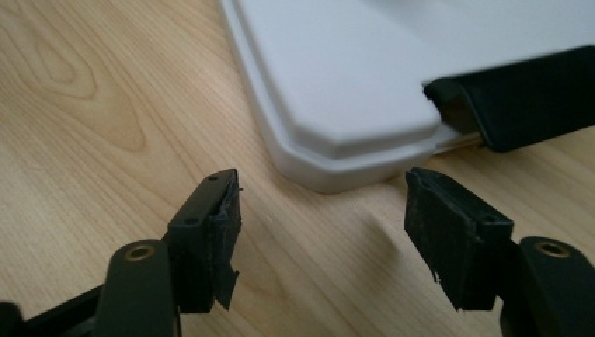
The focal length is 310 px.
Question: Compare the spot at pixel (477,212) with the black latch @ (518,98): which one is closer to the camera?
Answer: the spot at pixel (477,212)

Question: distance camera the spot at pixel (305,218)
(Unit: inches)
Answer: roughly 4.6 inches

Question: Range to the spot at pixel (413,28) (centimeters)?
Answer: roughly 12.5 centimeters

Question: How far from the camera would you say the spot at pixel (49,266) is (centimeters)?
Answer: roughly 10.1 centimeters

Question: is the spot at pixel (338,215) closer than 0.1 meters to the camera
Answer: no

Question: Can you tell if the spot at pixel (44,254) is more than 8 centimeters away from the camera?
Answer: yes

